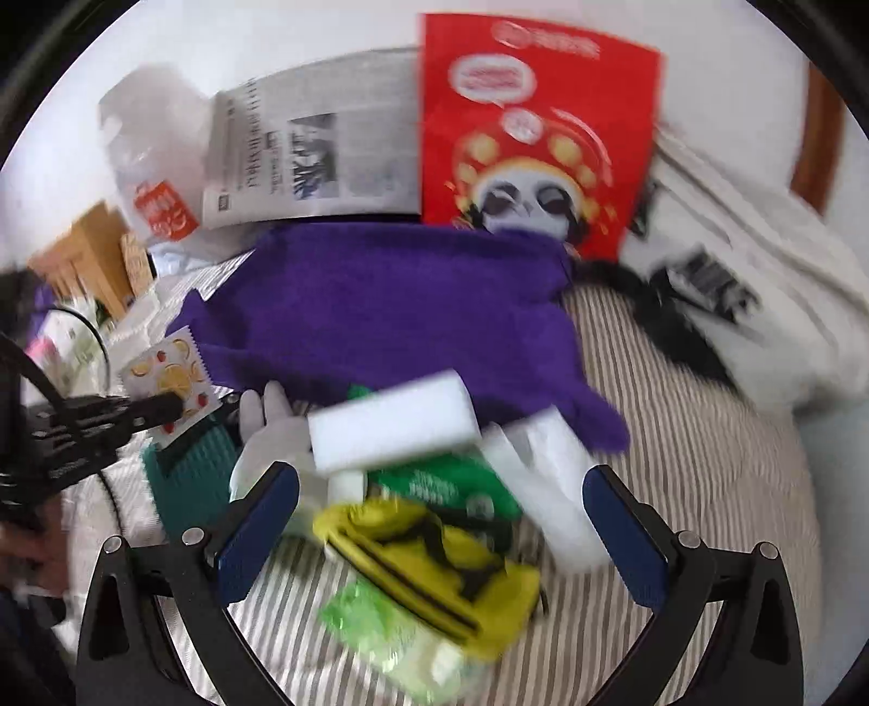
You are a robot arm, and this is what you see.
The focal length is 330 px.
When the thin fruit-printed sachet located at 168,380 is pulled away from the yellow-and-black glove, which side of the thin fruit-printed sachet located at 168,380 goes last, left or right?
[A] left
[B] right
B
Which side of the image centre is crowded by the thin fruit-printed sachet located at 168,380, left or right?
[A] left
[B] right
A
